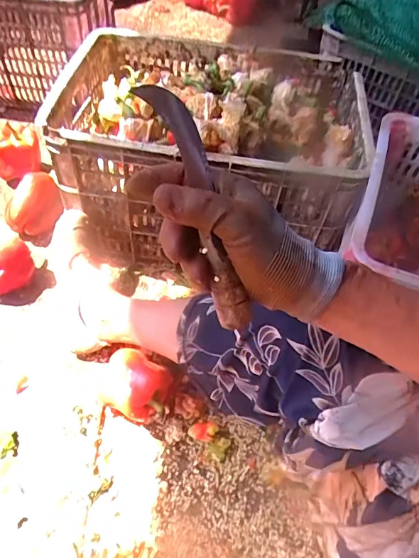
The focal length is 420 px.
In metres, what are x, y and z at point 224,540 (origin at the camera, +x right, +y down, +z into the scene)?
(0.021, 0.361, 0.581)

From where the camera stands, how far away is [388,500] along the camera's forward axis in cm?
35.5

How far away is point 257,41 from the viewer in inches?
70.71

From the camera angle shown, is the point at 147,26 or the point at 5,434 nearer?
the point at 5,434

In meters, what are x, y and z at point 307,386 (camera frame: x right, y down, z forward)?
(0.094, 0.103, 0.401)

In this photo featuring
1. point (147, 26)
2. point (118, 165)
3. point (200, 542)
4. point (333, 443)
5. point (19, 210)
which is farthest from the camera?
point (147, 26)

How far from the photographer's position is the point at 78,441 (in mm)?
631

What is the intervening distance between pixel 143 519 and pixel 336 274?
484mm

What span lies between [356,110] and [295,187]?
0.702 ft

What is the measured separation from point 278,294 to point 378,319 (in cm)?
7.9

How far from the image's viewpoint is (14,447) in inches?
24.29

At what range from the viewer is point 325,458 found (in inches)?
15.08

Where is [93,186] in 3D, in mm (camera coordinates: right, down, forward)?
(-192, -154, 698)

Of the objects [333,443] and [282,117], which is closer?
[333,443]

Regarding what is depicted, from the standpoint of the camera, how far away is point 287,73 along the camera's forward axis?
844 millimetres

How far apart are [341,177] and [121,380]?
464mm

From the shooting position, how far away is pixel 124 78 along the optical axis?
0.826 meters

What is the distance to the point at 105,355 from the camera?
70.8 cm

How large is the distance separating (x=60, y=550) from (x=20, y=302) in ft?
1.353

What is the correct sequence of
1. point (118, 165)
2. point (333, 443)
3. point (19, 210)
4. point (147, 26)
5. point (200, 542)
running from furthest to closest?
point (147, 26)
point (19, 210)
point (118, 165)
point (200, 542)
point (333, 443)

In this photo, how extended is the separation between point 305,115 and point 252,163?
162mm

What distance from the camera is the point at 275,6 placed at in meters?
1.458

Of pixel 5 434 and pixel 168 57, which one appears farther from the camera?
pixel 168 57
